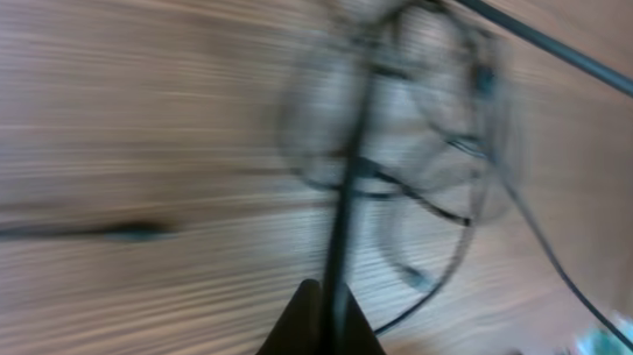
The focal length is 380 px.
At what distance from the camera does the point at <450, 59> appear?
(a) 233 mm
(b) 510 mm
(a)
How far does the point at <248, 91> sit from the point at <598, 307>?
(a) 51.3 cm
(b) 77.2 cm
(b)
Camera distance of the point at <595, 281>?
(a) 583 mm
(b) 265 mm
(a)
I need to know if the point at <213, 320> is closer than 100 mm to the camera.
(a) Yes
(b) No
(b)
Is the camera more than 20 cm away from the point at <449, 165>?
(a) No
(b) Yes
(b)
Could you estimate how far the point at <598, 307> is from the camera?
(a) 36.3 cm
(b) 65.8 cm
(b)
